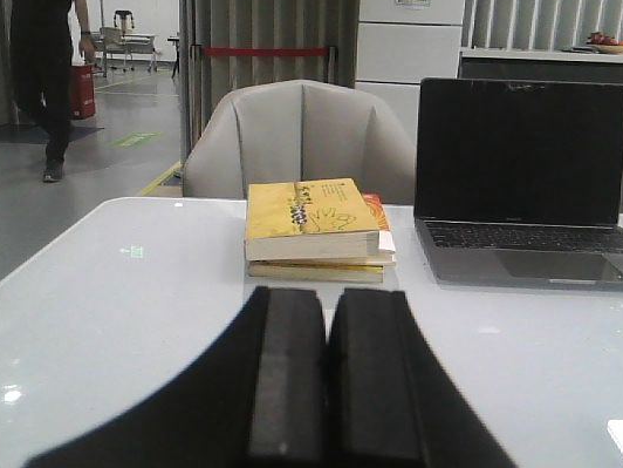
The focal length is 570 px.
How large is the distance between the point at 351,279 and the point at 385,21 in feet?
9.318

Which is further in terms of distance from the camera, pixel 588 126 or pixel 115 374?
pixel 588 126

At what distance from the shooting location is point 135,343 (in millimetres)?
529

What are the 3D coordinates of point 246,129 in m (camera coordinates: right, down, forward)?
(-0.133, -0.214, 1.172)

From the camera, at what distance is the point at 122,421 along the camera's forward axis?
7.2 centimetres

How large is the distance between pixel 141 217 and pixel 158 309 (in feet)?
0.942

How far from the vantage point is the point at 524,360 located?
0.509 metres

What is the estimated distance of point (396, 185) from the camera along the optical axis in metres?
1.142

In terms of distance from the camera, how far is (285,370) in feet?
0.292

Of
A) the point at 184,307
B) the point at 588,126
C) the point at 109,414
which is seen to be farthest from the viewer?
the point at 588,126

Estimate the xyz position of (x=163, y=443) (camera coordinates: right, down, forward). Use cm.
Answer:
(-1.7, 2.4, 6.8)

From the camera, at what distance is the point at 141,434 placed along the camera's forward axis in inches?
2.74

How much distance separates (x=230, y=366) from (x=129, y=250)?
2.216 feet

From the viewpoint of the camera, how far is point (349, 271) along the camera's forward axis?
648 mm

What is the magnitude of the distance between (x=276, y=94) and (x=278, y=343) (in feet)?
3.787

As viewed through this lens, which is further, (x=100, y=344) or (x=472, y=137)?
(x=472, y=137)

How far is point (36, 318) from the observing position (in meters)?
0.569
